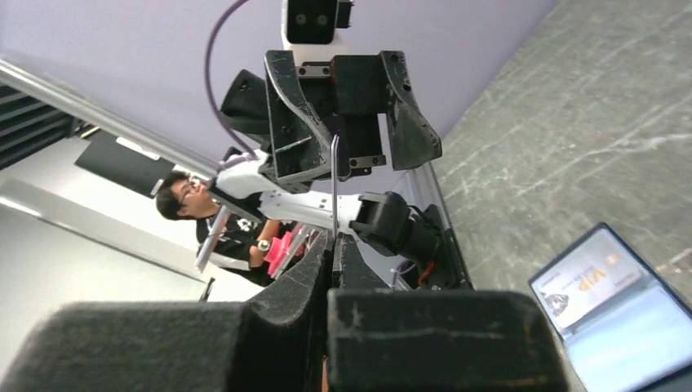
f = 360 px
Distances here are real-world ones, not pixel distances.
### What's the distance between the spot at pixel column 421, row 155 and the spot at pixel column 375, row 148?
About 74 millimeters.

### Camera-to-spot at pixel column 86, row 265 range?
Roughly 2741 millimeters.

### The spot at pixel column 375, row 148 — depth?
Its depth is about 308 millimeters.

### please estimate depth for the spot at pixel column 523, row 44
667 millimeters.

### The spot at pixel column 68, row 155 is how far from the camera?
The depth is 3032 millimeters.

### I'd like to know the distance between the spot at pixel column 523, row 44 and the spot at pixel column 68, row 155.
~3650 millimeters

